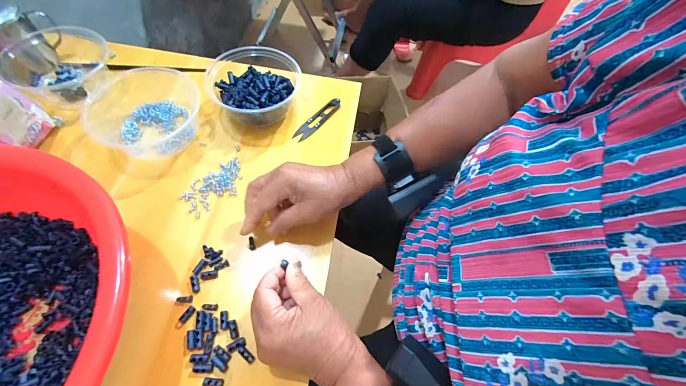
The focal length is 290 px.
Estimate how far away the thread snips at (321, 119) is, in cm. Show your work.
Edge pixels: (293, 138), (337, 98)
True size ≈ 9.5 cm
Apparent size = √((337 - 293)² + (138 - 98)²) = 59 px
Distance = focal length · true size / apparent size = 290 · 9.5 / 59 = 46.7 cm
